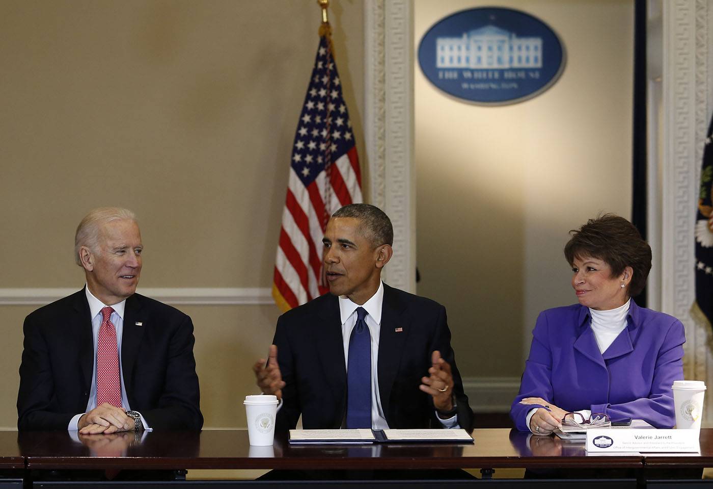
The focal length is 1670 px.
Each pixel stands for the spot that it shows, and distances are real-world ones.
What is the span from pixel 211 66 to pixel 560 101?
4.66 m

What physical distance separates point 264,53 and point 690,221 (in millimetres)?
2613

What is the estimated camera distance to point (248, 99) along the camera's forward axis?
31.5 ft

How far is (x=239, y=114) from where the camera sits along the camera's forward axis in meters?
9.60

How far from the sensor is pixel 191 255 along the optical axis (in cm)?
960

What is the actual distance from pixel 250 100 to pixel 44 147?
1.21 m

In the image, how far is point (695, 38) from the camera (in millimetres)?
9508

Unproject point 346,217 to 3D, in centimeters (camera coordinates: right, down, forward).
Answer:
(-3, -9, 589)

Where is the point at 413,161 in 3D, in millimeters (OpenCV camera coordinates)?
(329, -478, 9695)

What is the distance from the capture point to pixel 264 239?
9.65 m

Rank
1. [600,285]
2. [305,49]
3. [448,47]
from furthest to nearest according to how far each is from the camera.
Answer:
[448,47]
[305,49]
[600,285]

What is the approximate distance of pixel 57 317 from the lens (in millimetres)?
5680

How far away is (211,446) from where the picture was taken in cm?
430

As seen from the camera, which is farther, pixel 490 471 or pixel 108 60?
pixel 108 60

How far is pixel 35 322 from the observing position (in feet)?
18.5

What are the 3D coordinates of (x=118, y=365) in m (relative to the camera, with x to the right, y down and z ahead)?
(-0.80, 0.41, 5.64)

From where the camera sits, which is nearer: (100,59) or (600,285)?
(600,285)

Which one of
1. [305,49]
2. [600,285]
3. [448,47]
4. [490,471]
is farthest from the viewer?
[448,47]

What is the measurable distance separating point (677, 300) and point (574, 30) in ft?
14.3

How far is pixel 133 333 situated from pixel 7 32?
4.40 m

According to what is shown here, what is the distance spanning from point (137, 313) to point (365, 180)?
3.98 meters

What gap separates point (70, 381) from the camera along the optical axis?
5539 millimetres

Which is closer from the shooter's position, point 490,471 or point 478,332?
point 490,471
